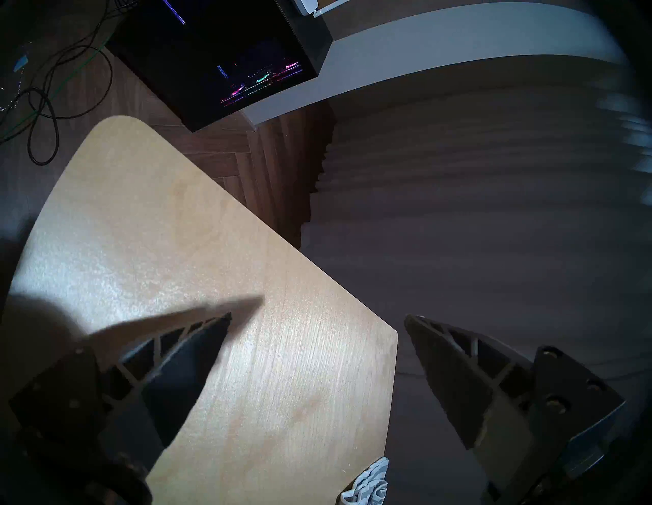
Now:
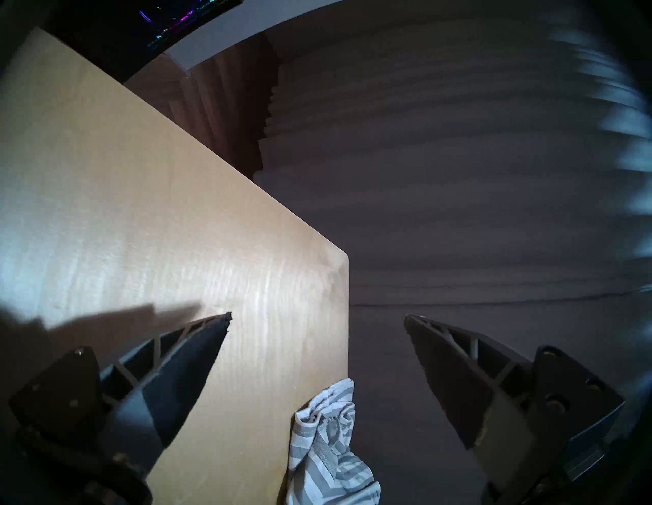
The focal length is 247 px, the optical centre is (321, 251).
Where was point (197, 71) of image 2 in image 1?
[263, 127]
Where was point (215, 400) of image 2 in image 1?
[289, 486]
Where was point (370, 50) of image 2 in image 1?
[423, 117]
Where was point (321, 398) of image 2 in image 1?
[362, 478]
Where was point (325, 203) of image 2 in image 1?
[369, 262]
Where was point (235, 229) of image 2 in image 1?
[322, 331]
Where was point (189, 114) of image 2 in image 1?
[252, 167]
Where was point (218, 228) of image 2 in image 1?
[311, 333]
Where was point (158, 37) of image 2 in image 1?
[233, 94]
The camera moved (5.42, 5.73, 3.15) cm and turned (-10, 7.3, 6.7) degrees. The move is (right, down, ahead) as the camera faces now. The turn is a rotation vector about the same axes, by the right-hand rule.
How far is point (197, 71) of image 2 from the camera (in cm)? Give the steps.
In image 1: (263, 127)
Lens distortion: too large to triangulate
Depth by eye ≈ 109.3 cm
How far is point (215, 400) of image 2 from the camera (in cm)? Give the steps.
In image 1: (289, 486)
Lens distortion: too large to triangulate
Depth by eye ≈ 18.5 cm
